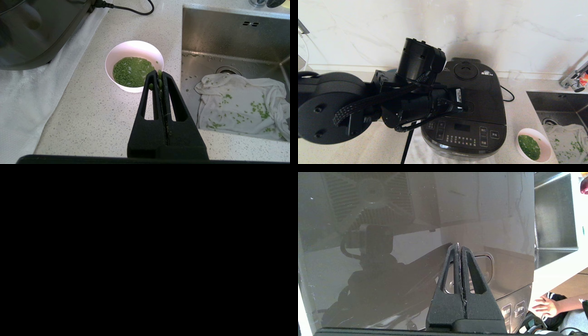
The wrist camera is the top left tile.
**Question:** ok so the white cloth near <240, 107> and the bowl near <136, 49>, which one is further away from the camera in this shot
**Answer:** the white cloth

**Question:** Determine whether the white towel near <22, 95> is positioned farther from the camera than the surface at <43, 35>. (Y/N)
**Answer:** Y

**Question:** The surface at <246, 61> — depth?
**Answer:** 0.612 metres

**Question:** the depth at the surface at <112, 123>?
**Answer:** 0.283 metres

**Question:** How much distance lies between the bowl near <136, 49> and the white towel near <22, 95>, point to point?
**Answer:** 0.252 metres

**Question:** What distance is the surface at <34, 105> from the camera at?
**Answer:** 0.291 metres

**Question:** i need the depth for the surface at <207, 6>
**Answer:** 0.474 metres

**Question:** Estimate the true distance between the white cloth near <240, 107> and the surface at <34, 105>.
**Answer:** 0.595 metres

